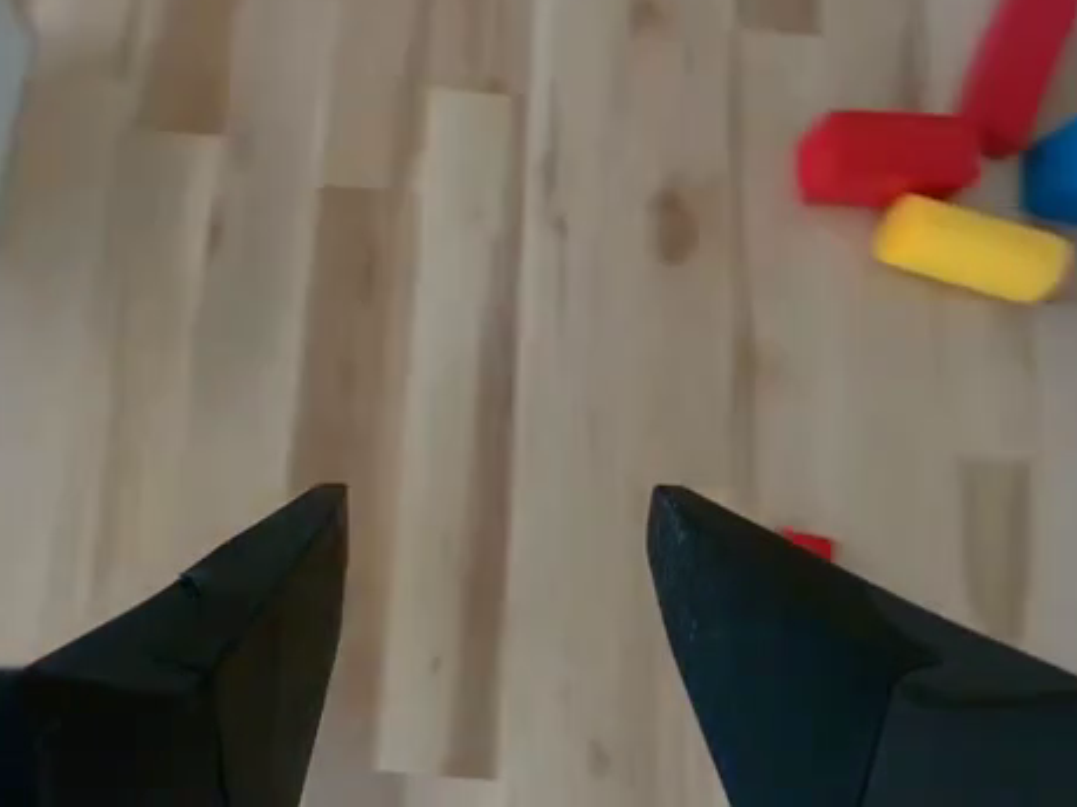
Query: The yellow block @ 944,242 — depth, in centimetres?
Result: 30.0 cm
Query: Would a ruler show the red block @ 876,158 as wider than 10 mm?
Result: yes
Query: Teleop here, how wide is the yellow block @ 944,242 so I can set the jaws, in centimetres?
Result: 2.8 cm
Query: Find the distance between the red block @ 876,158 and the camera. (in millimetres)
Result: 301 mm
